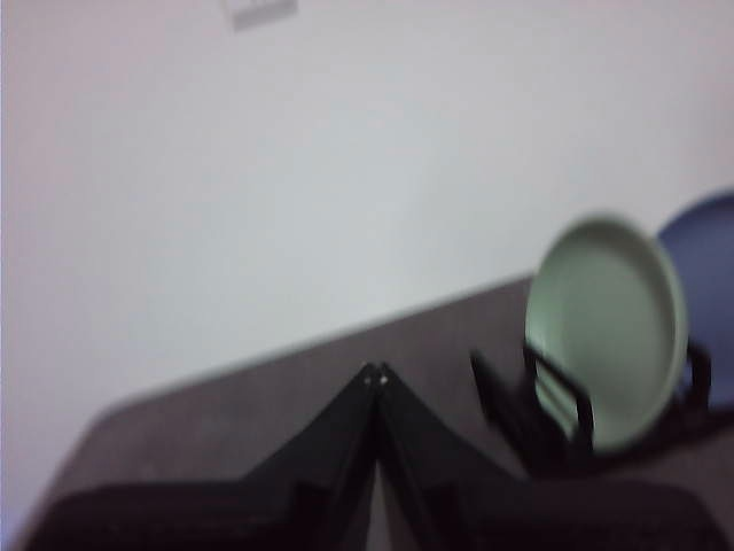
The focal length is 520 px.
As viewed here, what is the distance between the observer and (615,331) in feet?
1.420

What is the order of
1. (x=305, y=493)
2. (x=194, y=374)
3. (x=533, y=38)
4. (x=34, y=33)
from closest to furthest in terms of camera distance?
(x=305, y=493) < (x=34, y=33) < (x=533, y=38) < (x=194, y=374)

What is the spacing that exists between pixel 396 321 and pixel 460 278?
121mm

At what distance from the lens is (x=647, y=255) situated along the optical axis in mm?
380

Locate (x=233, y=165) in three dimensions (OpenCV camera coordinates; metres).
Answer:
(-0.197, -0.153, 0.722)

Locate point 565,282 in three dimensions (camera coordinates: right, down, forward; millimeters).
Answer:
(181, 6, 496)

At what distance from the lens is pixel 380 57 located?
712 millimetres

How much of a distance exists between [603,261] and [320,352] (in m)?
0.451

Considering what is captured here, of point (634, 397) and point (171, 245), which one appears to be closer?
point (634, 397)

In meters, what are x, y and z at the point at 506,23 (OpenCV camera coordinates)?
(0.181, -0.350, 0.725)

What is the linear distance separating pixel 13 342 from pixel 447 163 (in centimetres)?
67.4

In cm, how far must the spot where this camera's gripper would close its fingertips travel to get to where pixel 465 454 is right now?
4.8

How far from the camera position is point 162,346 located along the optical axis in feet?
2.541

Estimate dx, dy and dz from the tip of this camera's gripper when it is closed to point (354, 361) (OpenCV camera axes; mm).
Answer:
(-29, 92, 594)

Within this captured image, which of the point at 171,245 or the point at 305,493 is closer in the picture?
the point at 305,493

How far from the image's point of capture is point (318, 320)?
79.6 cm

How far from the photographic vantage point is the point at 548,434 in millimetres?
453

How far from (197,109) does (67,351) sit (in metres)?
0.397

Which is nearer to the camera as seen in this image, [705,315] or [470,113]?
[705,315]

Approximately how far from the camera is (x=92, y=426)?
0.767 meters

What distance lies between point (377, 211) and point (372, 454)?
26.03 inches

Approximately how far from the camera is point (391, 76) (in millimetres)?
720

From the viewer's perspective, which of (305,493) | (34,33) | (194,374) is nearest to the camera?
(305,493)

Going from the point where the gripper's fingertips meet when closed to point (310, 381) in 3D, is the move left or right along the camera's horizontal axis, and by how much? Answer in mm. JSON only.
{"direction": "left", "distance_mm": 89}

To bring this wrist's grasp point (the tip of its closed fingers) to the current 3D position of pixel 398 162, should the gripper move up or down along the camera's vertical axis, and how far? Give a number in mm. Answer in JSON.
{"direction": "up", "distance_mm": 191}

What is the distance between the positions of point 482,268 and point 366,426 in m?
0.726

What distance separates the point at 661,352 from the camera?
0.377 m
